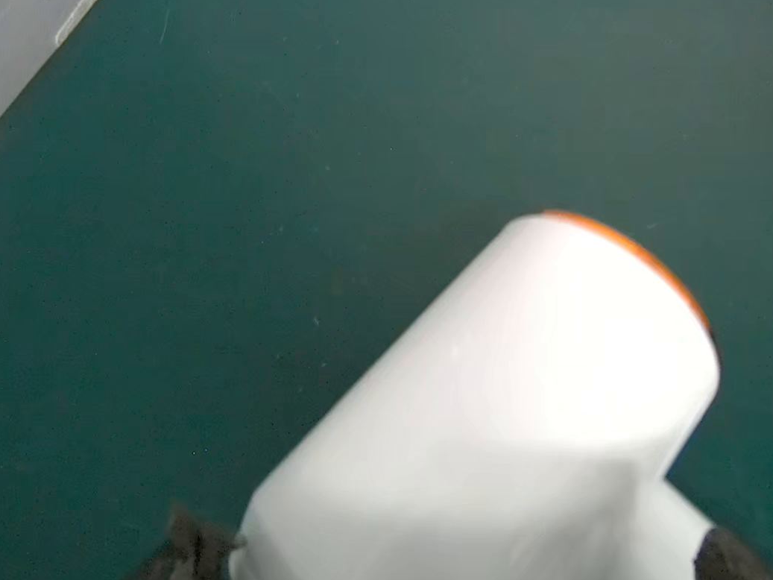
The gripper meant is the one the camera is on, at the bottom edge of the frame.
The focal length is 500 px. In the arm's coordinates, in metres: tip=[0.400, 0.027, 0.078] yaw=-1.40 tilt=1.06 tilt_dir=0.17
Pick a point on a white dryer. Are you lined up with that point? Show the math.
White dryer: at (481, 424)
Going straight down, the gripper lands at: (454, 557)
Offset right in the image ≈ 0.006 m
Offset up in the image ≈ 0.021 m
Image right, in the arm's axes = (cos(yaw), sin(yaw)) = (cos(-1.40), sin(-1.40)) = (0.170, -0.985)
Image up, in the arm's axes = (-sin(yaw), cos(yaw)) = (0.985, 0.170)
Move = offset right * image right + offset up * image up = 0.006 * (0.170, -0.985) + 0.021 * (0.985, 0.170) = (0.022, -0.002) m
New position = tip + move = (0.400, 0.027) + (0.022, -0.002) = (0.422, 0.025) m
Length of the move = sqrt(0.022^2 + (-0.002)^2) = 0.022 m
Lined up (within 0.02 m)? 0.022 >= 0.02, so no
